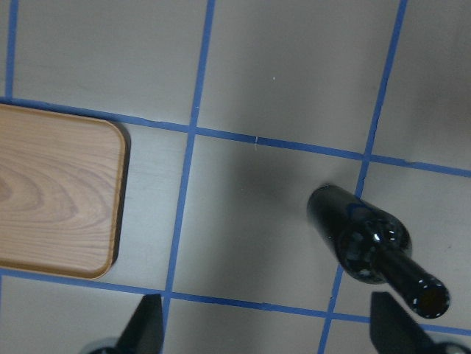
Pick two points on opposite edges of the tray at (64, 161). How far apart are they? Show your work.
Physical span ≈ 22.4 cm
Edges: (48, 273), (66, 115)
Span in pixels = √((66 − 48)² + (273 − 115)²) = 159 px
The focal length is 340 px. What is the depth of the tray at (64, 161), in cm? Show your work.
Distance from the camera = focal length × physical span ÷ span in pixels = 340 × 22.4 ÷ 159 = 47.9 cm
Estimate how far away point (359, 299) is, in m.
0.50
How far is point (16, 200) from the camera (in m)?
0.46
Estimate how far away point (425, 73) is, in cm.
45.2
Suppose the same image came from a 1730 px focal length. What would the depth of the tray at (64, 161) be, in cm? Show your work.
Distance from the camera = focal length × physical span ÷ span in pixels = 1730 × 22.4 ÷ 159 = 243.7 cm
